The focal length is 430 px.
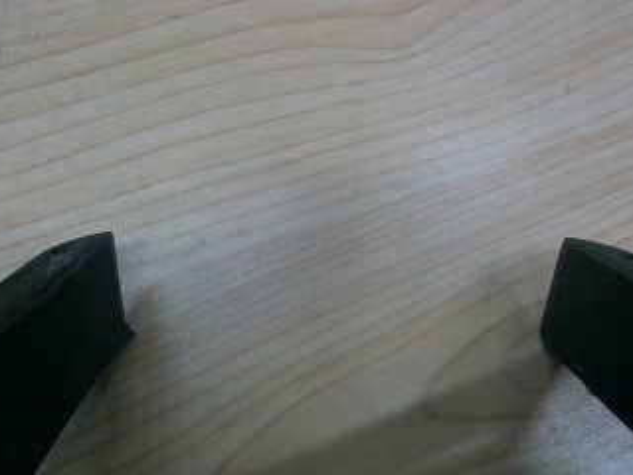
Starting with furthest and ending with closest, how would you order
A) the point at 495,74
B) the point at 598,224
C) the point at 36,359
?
the point at 495,74
the point at 598,224
the point at 36,359

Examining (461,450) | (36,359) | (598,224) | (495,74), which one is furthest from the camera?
(495,74)

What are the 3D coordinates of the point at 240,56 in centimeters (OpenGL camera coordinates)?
(-2.3, 5.5, -12.9)

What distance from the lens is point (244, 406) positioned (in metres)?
0.09

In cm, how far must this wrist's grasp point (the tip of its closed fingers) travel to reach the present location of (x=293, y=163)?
2.9

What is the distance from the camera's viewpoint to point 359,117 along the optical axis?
121mm

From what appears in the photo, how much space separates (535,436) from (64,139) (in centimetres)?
13.4

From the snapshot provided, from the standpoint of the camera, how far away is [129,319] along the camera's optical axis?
9.5 centimetres

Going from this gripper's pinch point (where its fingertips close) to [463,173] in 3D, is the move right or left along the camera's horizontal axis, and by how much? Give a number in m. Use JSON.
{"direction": "right", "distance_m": 0.036}

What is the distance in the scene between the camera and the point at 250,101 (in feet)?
0.40

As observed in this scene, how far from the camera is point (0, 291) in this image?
6.0 cm

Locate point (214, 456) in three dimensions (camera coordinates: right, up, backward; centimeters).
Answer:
(-2.0, -4.4, -8.4)

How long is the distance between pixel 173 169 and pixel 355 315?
0.198 ft

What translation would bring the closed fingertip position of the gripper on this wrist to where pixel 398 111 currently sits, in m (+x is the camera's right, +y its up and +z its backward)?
(0.020, 0.043, -0.009)

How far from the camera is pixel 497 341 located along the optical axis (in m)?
0.10

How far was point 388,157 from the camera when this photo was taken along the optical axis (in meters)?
0.12

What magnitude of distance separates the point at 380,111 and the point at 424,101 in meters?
0.01

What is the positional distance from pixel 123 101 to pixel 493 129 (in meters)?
0.10

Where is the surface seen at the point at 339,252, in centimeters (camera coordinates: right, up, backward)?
(0.5, -0.4, -10.4)

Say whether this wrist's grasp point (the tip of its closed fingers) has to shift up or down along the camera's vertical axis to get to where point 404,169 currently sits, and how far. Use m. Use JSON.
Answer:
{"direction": "up", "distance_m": 0.026}

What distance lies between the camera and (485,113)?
0.12 meters

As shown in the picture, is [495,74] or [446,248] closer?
[446,248]

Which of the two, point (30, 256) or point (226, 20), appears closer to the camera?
point (30, 256)

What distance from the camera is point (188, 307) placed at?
0.10 meters

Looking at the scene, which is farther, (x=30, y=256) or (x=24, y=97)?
(x=24, y=97)

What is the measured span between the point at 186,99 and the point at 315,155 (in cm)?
4.1

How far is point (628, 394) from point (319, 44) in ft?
0.38
